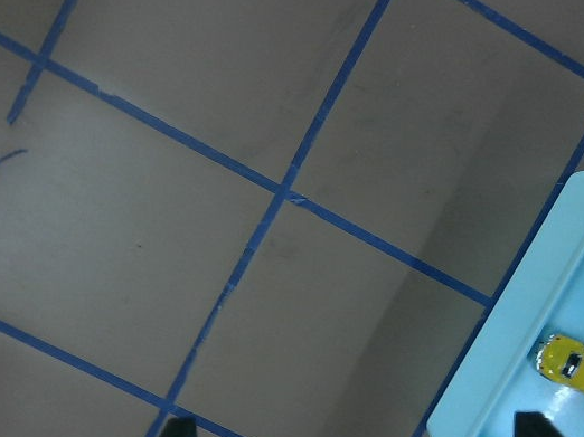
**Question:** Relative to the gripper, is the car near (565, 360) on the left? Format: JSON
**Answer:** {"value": false}

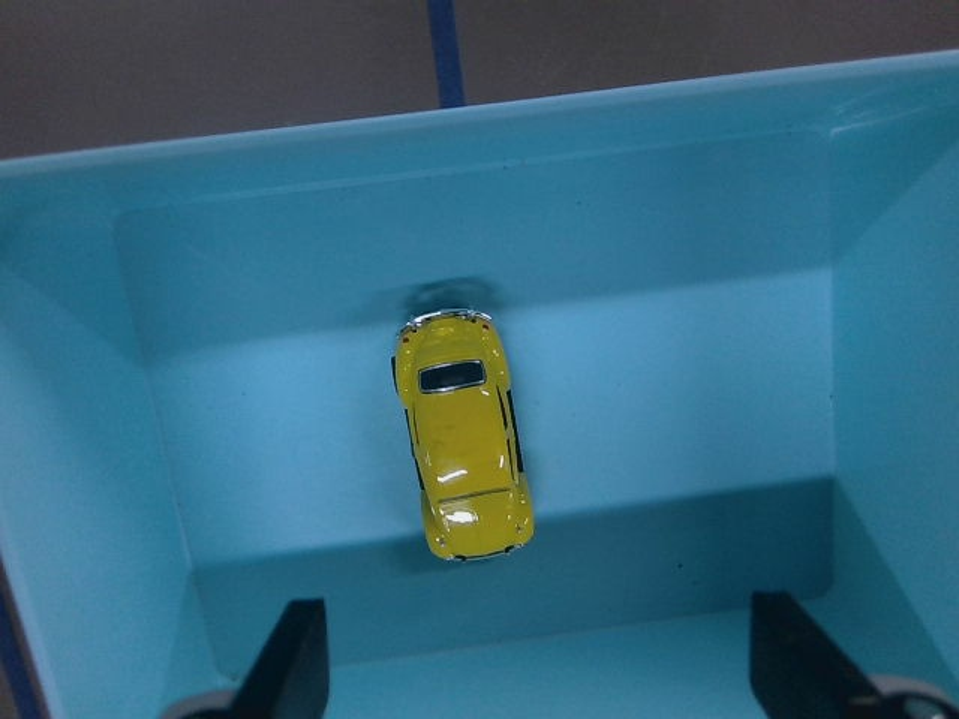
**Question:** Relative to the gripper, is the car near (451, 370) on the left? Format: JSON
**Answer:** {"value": true}

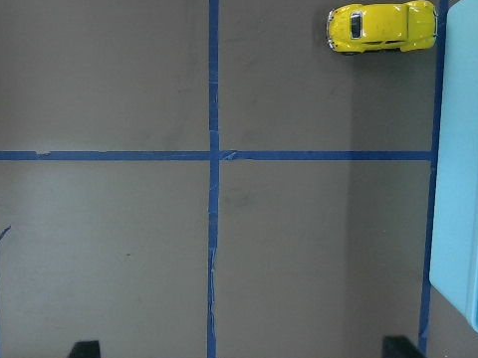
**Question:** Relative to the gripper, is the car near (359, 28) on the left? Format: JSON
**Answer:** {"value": false}

